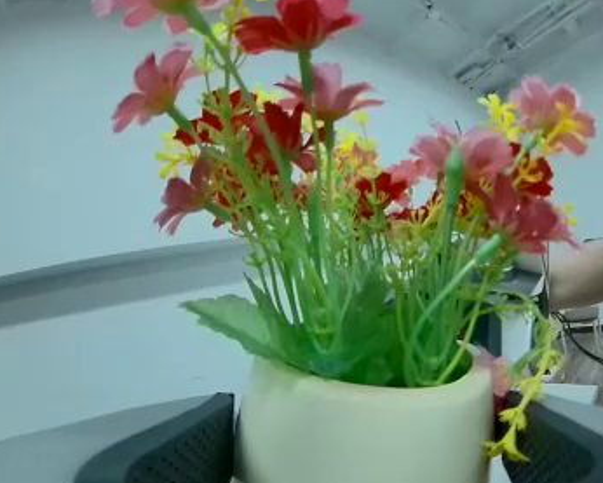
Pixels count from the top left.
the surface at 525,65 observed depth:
7 ft
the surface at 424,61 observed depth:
7 ft
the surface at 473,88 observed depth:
8 ft
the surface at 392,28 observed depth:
6 ft
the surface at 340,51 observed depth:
5 ft
